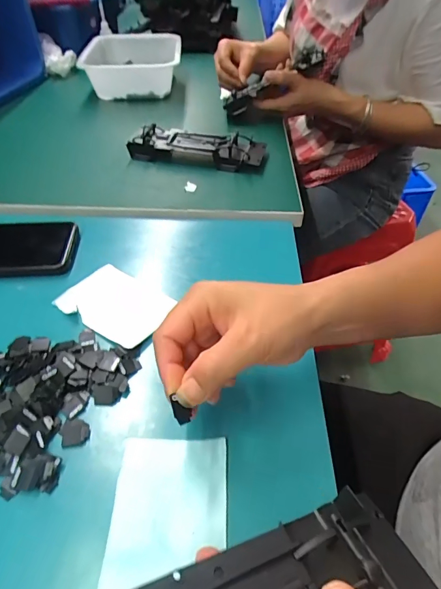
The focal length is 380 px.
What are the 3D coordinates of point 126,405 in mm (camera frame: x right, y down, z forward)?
(-72, 86, 297)

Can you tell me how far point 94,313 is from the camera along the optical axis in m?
0.353

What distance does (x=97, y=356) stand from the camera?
0.312 metres

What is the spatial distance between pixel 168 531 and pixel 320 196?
2.279ft

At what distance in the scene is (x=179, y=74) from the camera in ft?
2.645

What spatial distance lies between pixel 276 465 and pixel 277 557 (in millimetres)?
80

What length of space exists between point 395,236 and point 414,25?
1.437 feet

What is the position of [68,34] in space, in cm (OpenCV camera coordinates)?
(-35.8, -61.3, 90.5)

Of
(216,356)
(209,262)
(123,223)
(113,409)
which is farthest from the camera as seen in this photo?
(123,223)

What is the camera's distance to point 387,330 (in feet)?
0.988

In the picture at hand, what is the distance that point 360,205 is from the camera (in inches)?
31.05

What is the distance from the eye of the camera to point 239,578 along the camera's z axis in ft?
0.547

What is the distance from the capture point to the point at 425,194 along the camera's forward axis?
4.564ft

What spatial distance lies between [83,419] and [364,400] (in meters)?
0.367

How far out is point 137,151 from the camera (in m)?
0.545

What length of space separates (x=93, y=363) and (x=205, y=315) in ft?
0.387

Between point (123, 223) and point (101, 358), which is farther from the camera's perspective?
point (123, 223)

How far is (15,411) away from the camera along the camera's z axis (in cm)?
27.7

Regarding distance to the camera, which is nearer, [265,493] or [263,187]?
[265,493]

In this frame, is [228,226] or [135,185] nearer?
[228,226]

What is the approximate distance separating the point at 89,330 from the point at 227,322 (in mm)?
157

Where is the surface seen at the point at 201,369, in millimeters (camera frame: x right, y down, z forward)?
(-11, 44, 224)

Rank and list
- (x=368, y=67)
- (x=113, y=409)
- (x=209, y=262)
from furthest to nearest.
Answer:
1. (x=368, y=67)
2. (x=209, y=262)
3. (x=113, y=409)
